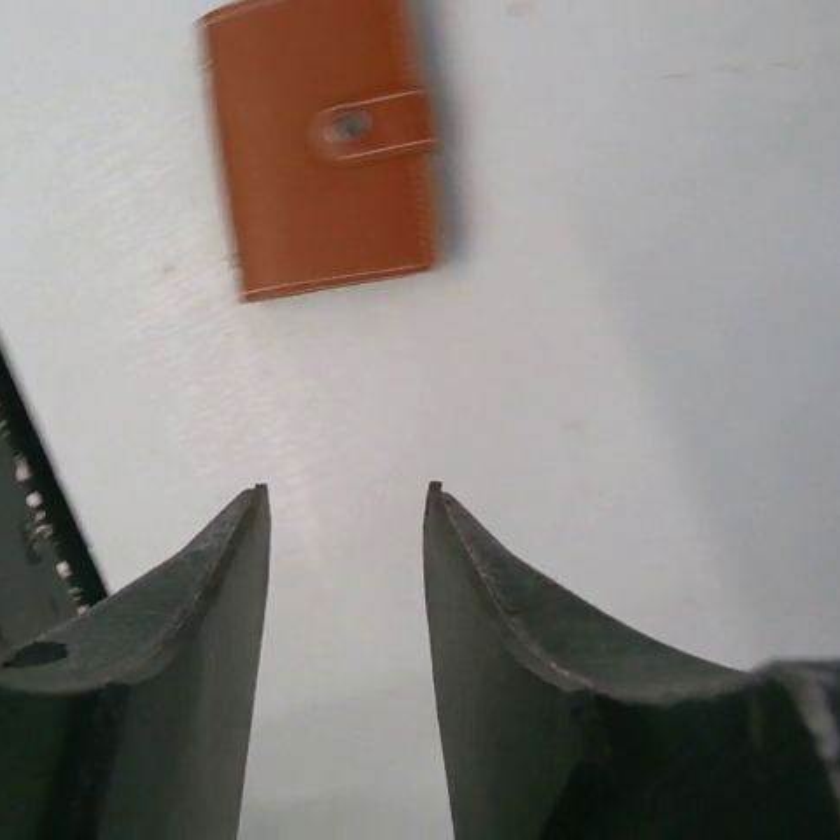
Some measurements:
Question: For alignment with the card holder seen at (322, 114), what lateral step should the arm take?
Answer: Left: 0.8 cm.

Question: What's the camera depth reading for the card holder seen at (322, 114)?
[A] 16.9 cm [B] 40.2 cm [C] 26.1 cm
Answer: C

